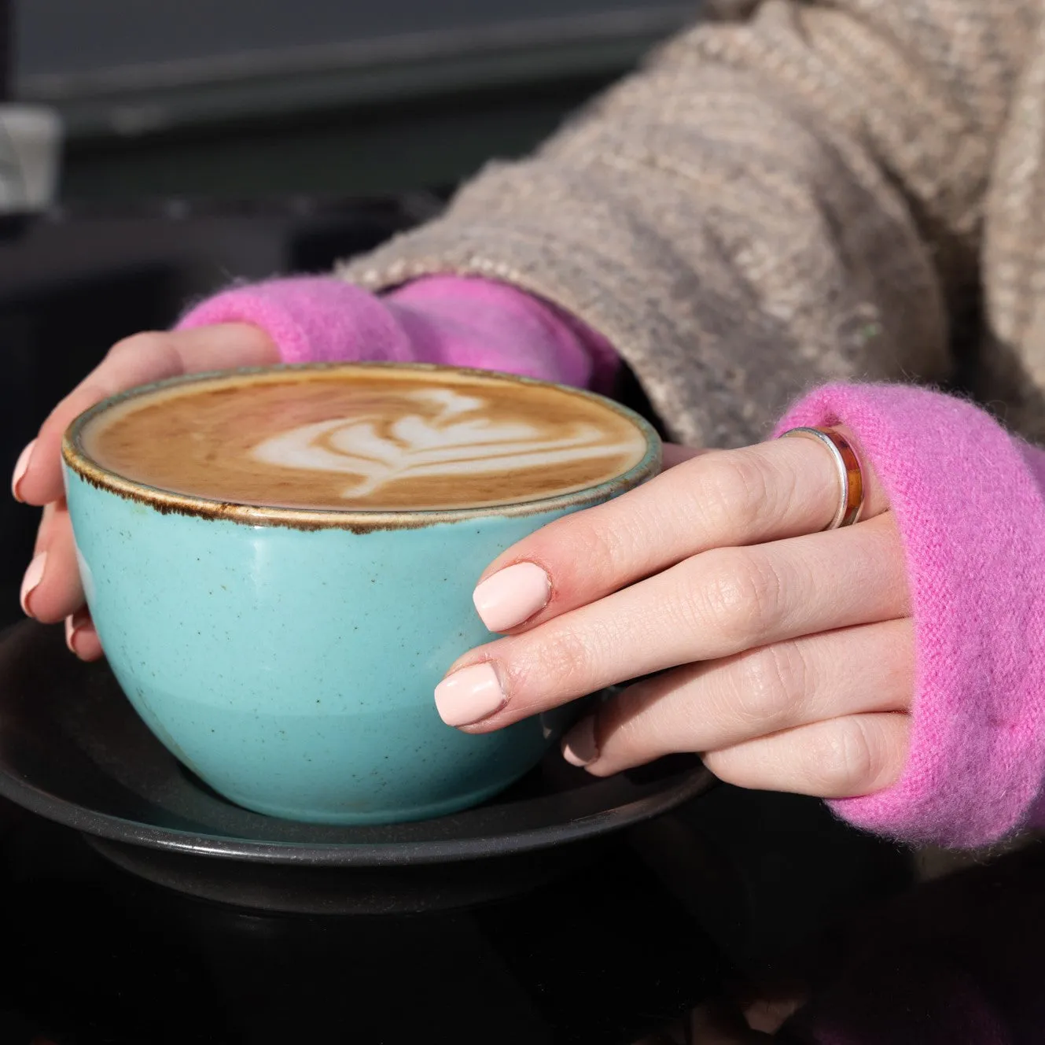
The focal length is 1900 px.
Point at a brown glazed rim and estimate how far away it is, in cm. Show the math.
Pixel: (333, 514)
Opposite edges: (62, 455), (660, 463)
Span in the image = sqrt((660 - 62)^2 + (463 - 455)^2) = 598 px
Actual span: about 10.5 cm
Distance = focal length * actual span / span in the image = 1900 * 10.5 / 598 = 33.4 cm
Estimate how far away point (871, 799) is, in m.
0.36
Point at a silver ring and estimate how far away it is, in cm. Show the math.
Pixel: (844, 473)
Opposite edges: (822, 428), (858, 521)
Span in the image = sqrt((858 - 822)^2 + (521 - 428)^2) = 100 px
Actual span: about 1.9 cm
Distance = focal length * actual span / span in the image = 1900 * 1.9 / 100 = 36.1 cm
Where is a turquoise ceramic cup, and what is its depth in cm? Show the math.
Pixel: (307, 637)
Opposite edges: (85, 578), (553, 717)
Span in the image = sqrt((553 - 85)^2 + (717 - 578)^2) = 488 px
Actual span: about 8.8 cm
Distance = focal length * actual span / span in the image = 1900 * 8.8 / 488 = 34.3 cm
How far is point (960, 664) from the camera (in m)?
0.35
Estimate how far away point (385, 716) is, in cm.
34.4
